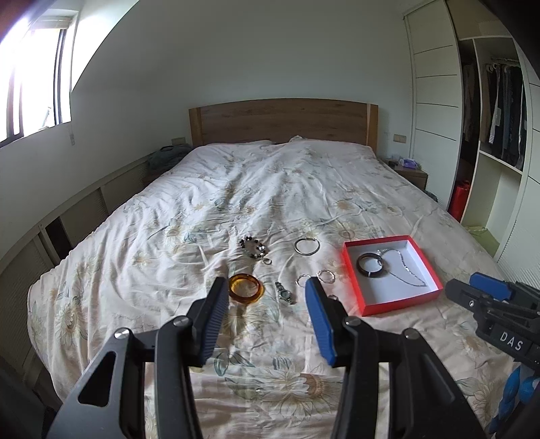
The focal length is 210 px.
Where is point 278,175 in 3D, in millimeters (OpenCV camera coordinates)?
(62, -280, 1090)

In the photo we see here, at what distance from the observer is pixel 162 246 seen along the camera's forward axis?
57.4 centimetres

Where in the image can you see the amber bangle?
[246,289]

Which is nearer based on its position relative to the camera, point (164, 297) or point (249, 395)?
point (249, 395)

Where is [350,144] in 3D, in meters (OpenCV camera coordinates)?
(0.693, -0.692, 1.526)

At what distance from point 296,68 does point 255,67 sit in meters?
0.397

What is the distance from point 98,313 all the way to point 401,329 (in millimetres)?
664

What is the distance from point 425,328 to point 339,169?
3.571 ft

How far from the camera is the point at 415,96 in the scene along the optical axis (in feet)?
4.791

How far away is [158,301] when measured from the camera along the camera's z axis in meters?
0.391

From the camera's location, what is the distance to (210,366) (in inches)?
10.37

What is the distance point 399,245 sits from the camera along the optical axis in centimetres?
50.5

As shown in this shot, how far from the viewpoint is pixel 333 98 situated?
5.438ft

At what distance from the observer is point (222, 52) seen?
1.467 metres

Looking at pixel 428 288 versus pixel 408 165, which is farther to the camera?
pixel 408 165

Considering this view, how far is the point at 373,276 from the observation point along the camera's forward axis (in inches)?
17.49

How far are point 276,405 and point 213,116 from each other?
2.144m

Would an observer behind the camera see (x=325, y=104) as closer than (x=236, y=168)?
No
